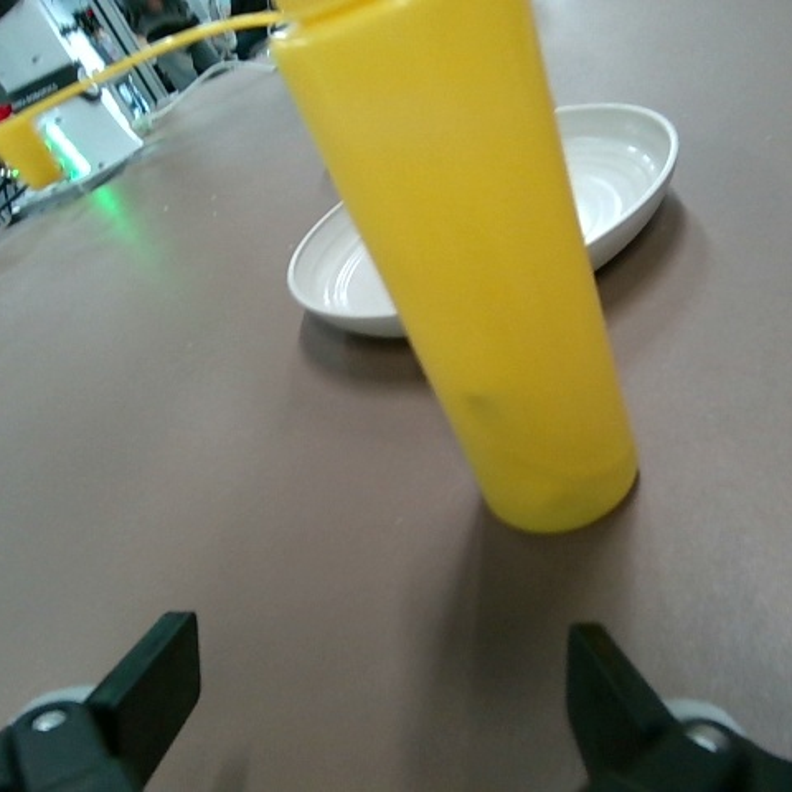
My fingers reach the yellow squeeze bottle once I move 0.9 cm right, 11.5 cm up and 4.8 cm back.
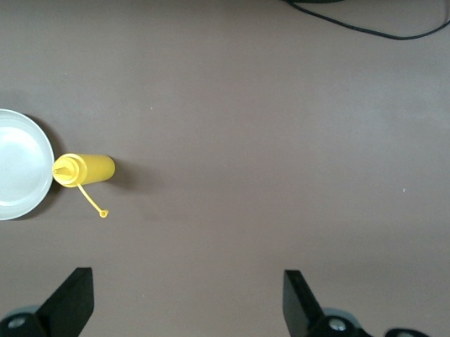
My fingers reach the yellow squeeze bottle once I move 17.6 cm left, 1.1 cm up and 28.7 cm forward.
